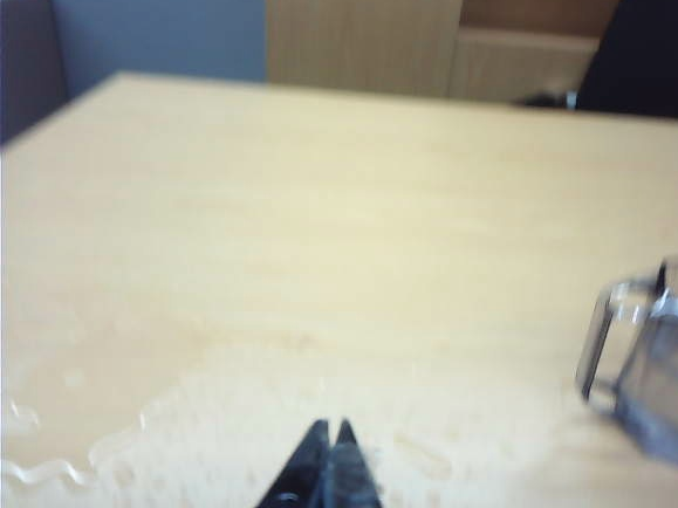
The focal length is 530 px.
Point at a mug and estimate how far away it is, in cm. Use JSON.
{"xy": [673, 369], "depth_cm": 27.5}
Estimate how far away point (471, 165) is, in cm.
68.0
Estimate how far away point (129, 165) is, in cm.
57.9
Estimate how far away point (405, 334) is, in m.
0.382
